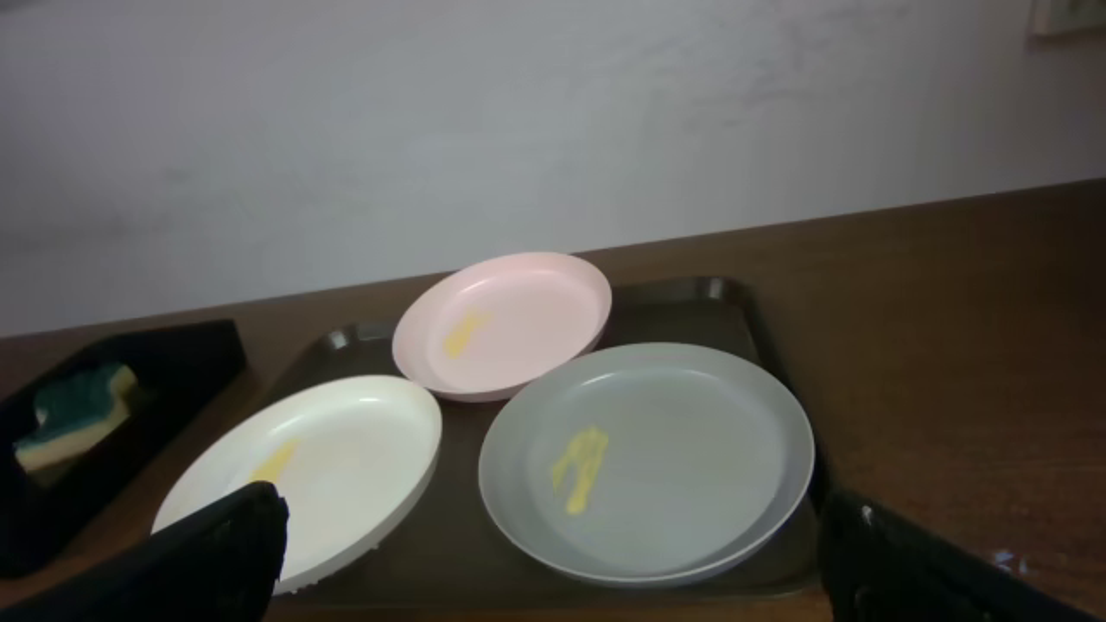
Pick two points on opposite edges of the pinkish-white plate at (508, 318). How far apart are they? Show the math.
True size: about 18.6 cm
Opposite edges: (408, 378), (596, 268)
Apparent size = sqrt((596 - 408)^2 + (378 - 268)^2) = 218 px
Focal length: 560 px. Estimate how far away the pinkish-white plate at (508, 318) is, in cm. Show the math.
Distance = focal length * true size / apparent size = 560 * 18.6 / 218 = 47.8 cm
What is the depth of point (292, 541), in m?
0.336
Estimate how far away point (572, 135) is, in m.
0.576
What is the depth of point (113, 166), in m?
0.655
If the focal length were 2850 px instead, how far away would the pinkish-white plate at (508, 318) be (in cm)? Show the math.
Distance = focal length * true size / apparent size = 2850 * 18.6 / 218 = 243.2 cm
